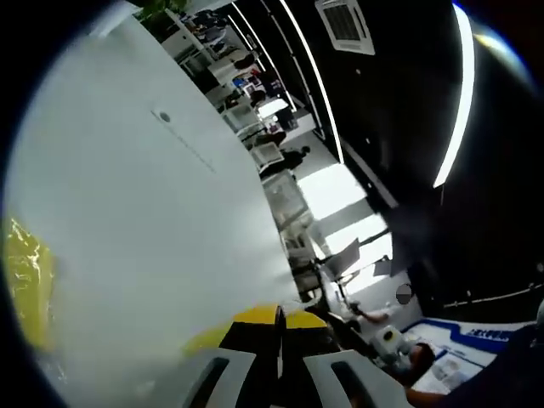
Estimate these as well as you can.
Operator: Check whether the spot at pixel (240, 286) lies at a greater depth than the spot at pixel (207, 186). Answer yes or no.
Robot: no
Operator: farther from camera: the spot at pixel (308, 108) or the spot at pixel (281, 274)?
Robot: the spot at pixel (308, 108)
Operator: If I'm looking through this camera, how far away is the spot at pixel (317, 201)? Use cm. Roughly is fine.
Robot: roughly 539 cm
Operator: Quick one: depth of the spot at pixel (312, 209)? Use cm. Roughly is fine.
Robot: roughly 534 cm
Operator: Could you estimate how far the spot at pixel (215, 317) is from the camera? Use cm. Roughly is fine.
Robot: roughly 25 cm
